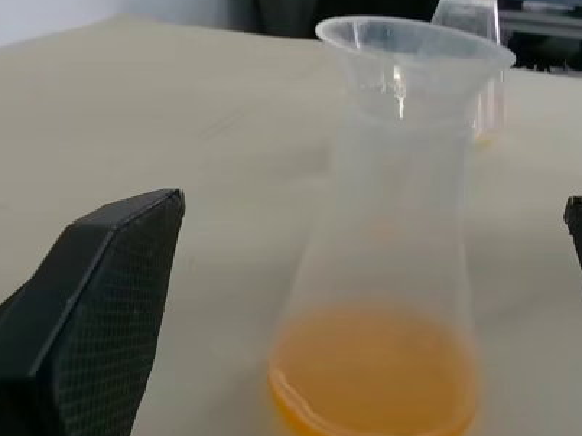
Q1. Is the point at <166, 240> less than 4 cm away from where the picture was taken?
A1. no

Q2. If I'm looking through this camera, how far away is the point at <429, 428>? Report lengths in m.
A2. 0.216 m

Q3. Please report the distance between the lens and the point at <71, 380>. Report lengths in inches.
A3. 2.5 in

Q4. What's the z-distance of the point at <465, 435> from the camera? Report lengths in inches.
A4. 8.4 in

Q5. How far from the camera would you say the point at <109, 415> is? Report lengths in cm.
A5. 7.3 cm

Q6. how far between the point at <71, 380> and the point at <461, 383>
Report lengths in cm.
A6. 20.1 cm

